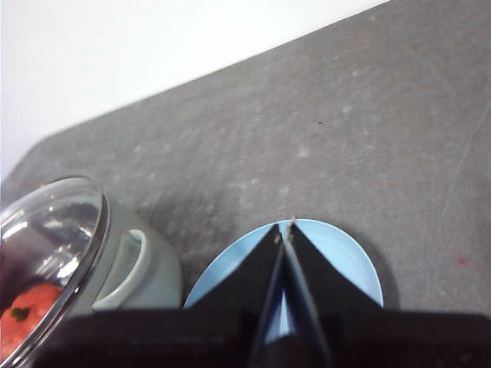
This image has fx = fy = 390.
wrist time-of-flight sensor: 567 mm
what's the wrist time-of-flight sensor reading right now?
567 mm
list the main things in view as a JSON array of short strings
["pot with clear lid", "red-orange object", "light blue plate", "dark gripper", "grey tabletop"]
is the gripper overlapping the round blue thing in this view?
Yes, the gripper covers part of it.
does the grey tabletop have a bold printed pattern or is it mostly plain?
mostly plain, faintly mottled
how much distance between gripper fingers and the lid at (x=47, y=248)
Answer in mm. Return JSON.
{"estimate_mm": 420}
